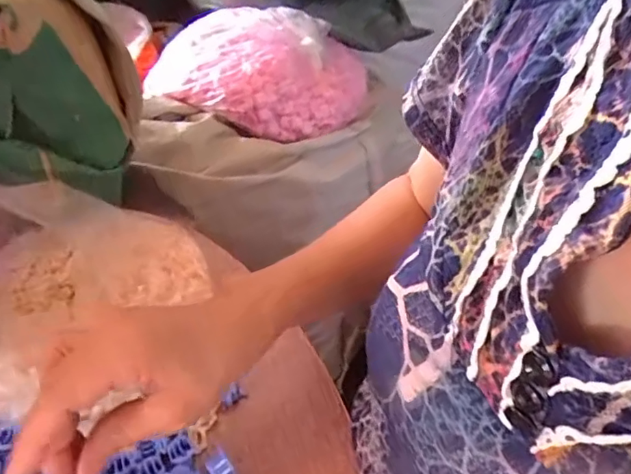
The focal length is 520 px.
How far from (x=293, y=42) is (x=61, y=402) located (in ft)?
1.941

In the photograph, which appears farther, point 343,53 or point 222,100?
point 343,53

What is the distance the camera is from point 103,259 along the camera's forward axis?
1.437 feet

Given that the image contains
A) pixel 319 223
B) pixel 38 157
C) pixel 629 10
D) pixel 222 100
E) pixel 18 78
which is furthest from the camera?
pixel 319 223

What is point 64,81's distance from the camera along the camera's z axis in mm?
397

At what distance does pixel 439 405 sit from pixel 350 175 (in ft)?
1.640

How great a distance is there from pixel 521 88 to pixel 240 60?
1.688ft

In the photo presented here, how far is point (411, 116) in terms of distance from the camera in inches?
13.60

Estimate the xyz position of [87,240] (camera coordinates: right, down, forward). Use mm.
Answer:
(-193, 3, 441)

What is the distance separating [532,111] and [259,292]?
186 millimetres

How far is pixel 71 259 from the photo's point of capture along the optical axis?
430 mm

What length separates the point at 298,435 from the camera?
374mm

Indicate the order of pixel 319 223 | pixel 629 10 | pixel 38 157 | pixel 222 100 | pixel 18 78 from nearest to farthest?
pixel 629 10 < pixel 18 78 < pixel 38 157 < pixel 222 100 < pixel 319 223

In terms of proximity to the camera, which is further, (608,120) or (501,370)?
(501,370)

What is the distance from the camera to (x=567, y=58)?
0.201 m

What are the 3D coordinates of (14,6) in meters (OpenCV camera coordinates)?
(-0.188, -0.143, 0.321)

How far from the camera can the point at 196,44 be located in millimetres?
717

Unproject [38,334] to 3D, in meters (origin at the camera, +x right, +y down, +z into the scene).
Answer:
(-0.206, 0.072, 0.388)

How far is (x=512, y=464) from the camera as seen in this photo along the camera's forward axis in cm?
20.9

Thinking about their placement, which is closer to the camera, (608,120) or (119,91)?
(608,120)

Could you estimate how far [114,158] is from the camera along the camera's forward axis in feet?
1.698

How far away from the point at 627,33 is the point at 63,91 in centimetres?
38.3

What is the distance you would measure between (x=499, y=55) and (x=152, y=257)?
0.319 meters
